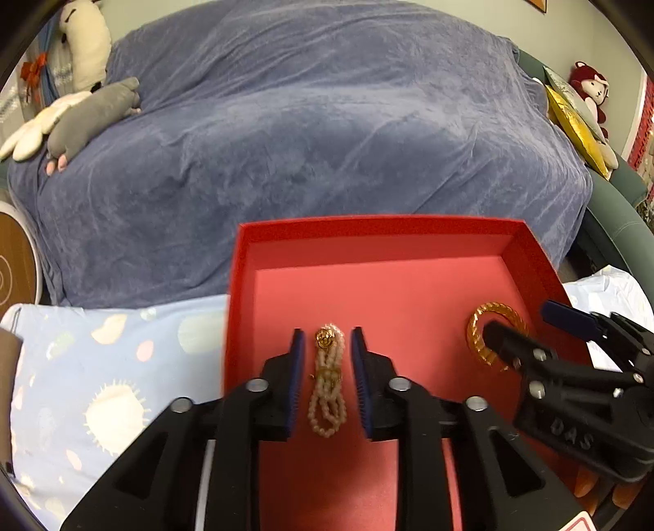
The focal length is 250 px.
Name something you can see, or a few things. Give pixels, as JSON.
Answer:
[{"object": "red tray", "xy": [527, 252]}, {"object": "pearl bracelet", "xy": [327, 392]}]

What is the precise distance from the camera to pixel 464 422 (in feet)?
0.196

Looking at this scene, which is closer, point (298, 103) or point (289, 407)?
point (289, 407)

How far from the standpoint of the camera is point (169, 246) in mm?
584

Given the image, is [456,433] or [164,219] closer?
[456,433]

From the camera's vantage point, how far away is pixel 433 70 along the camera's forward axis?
0.649 metres

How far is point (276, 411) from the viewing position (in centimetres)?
7.0

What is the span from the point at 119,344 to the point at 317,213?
1.568 feet

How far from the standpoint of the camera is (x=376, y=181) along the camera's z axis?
1.729 ft

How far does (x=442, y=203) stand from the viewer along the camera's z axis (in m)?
0.566

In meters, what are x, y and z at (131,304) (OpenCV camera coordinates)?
(-0.645, 0.096, 0.640)

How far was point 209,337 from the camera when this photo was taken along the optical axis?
166 millimetres

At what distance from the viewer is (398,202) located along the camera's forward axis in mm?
557

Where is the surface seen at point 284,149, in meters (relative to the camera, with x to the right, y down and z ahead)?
(-0.092, -0.259, 0.473)

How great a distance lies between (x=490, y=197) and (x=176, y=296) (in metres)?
0.934

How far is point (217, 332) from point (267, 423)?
0.122 m

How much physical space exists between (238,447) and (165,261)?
71.1 centimetres

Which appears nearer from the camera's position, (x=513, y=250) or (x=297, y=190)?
(x=513, y=250)
